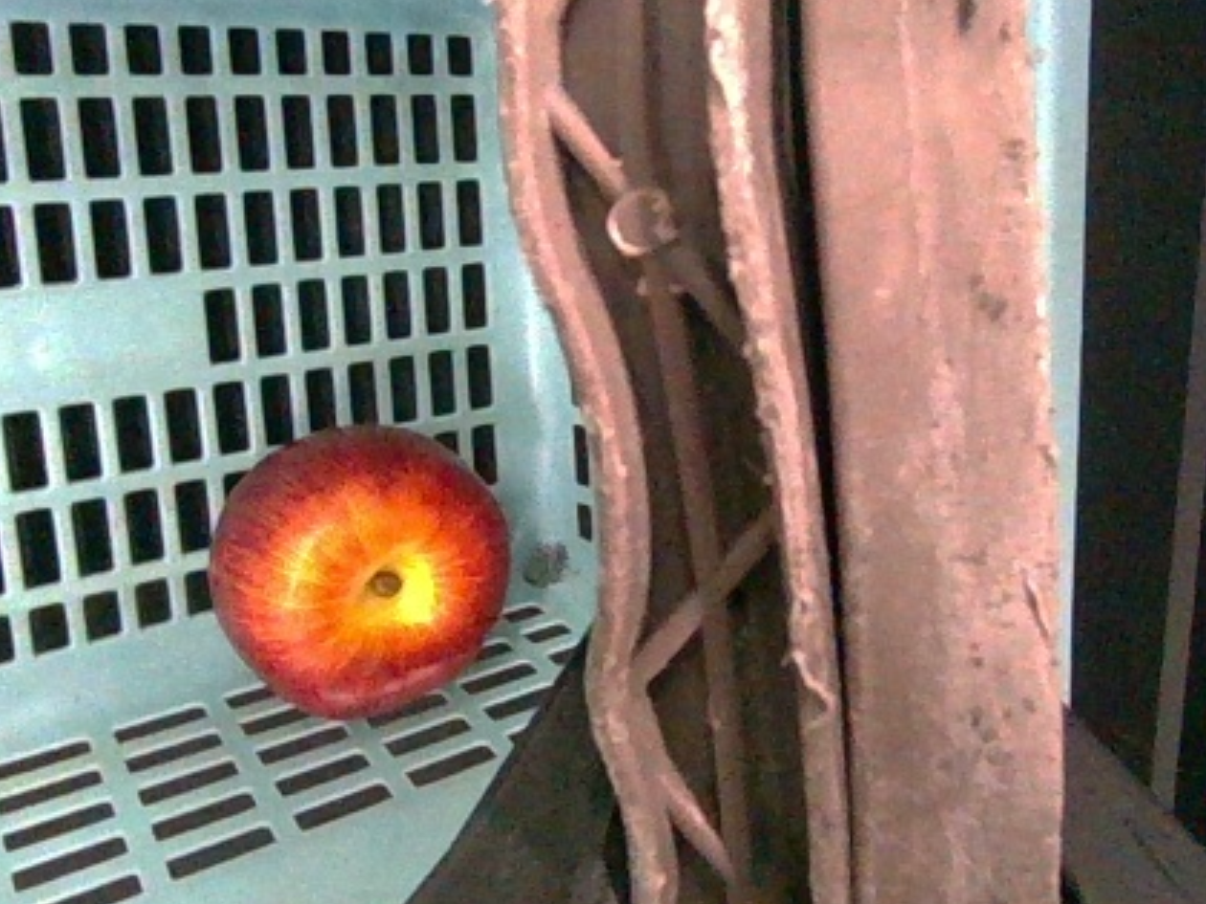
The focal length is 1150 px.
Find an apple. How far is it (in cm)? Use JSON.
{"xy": [360, 572], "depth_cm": 30.8}
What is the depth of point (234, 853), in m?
0.274
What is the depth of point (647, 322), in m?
0.073
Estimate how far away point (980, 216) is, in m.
0.066
